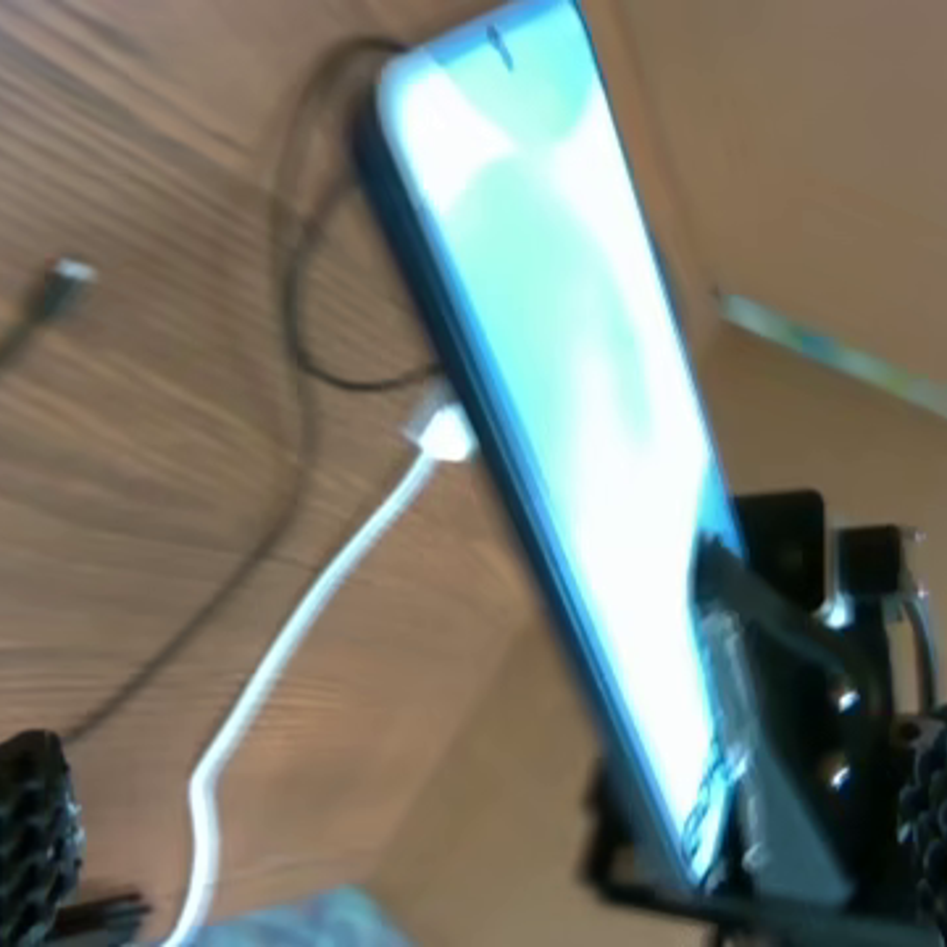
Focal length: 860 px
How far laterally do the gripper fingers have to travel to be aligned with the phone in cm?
0.4 cm to the right

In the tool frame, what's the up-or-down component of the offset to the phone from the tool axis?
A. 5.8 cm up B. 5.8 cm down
A. 5.8 cm up

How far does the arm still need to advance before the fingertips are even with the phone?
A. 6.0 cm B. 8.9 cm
A. 6.0 cm

